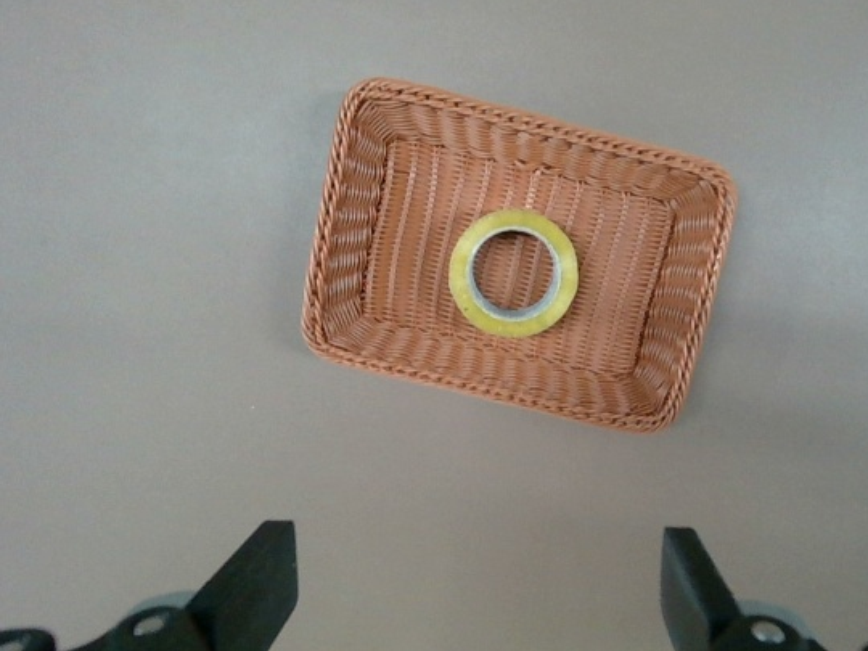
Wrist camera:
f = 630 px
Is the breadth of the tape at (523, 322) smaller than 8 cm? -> nope
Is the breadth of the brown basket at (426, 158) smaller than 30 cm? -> yep
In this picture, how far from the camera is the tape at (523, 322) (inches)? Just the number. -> 21.6
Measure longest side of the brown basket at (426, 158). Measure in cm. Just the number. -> 34.5
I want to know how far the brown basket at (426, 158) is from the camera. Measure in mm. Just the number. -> 576
